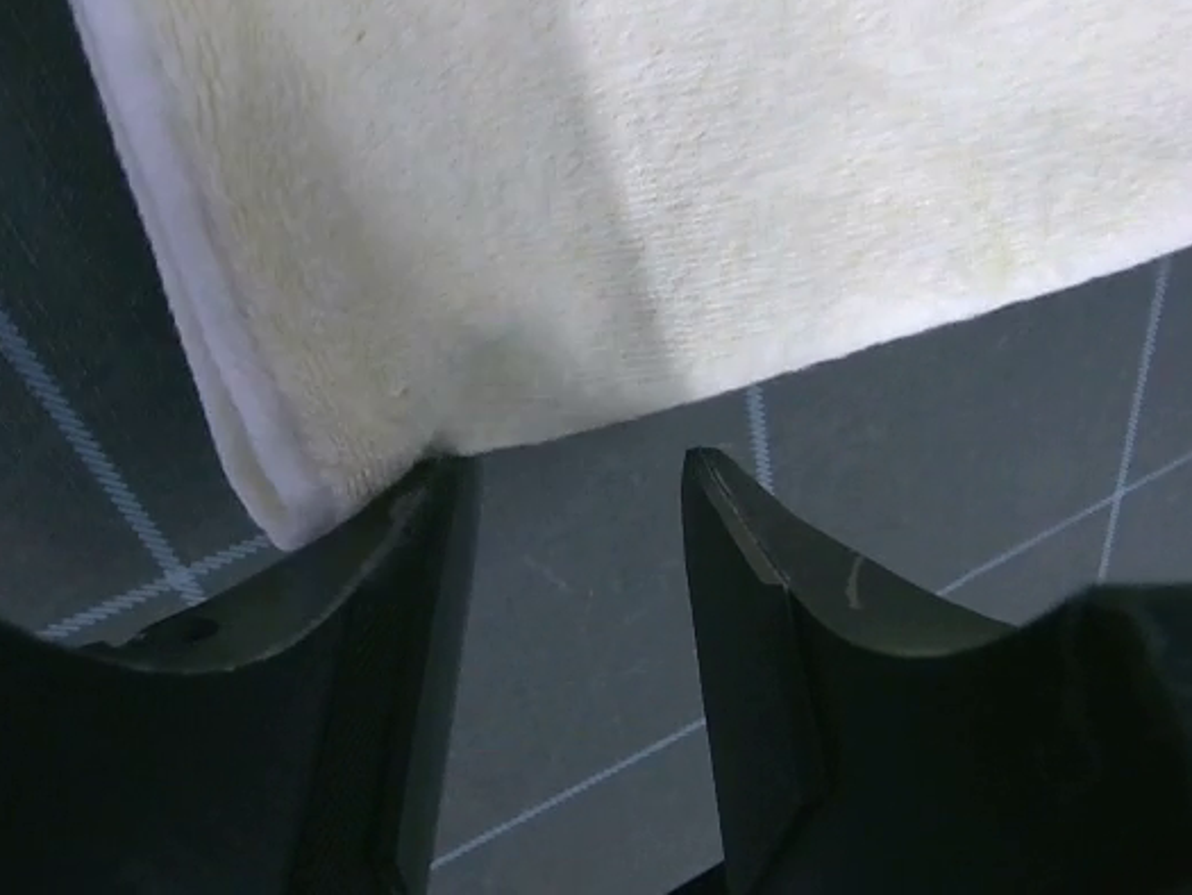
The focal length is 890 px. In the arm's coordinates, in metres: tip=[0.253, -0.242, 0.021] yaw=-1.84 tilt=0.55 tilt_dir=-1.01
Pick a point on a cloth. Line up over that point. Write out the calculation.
Cloth: at (534, 121)
Where the gripper would land: (550, 429)
Error right in the image ≈ -0.007 m
Error up in the image ≈ 0.058 m
Image right, in the arm's axes = (cos(yaw), sin(yaw)) = (cos(-1.84), sin(-1.84)) = (-0.266, -0.964)
Image up, in the arm's axes = (-sin(yaw), cos(yaw)) = (0.964, -0.266)
Move = error right · image right + error up · image up = -0.007 · (-0.266, -0.964) + 0.058 · (0.964, -0.266) = (0.058, -0.009) m
Goal = tip + move = (0.253, -0.242) + (0.058, -0.009) = (0.311, -0.251) m
Length of the move = √(0.058² + (-0.009)²) = 0.059 m
Lined up to begin with (within 0.02 m)? 0.059 ≥ 0.02, so no
